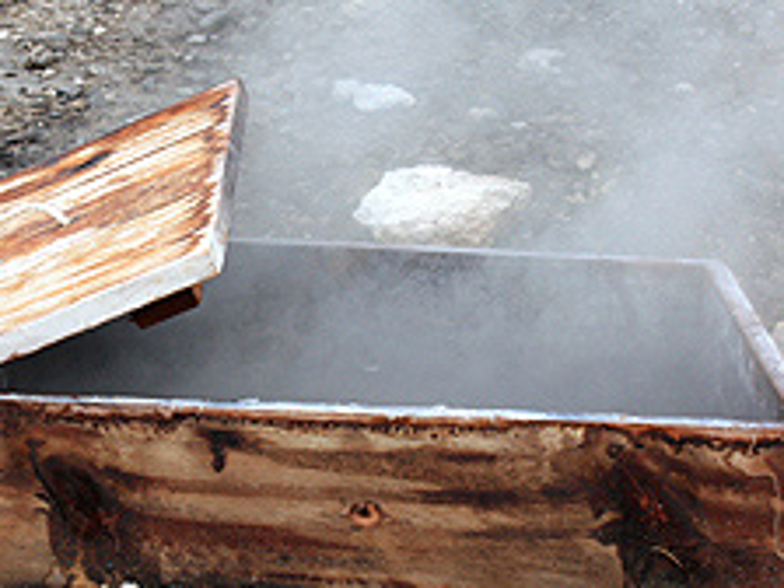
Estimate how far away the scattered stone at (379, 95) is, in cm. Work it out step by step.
Endpoints: (332, 93), (417, 101)
Physical size ≈ 28.3 cm
Size in the image = √((417 − 332)² + (101 − 93)²) = 85 px
Focal length ≈ 1420 px
Depth = focal length × physical size / size in the image = 1420 × 28.3 / 85 = 472.8 cm
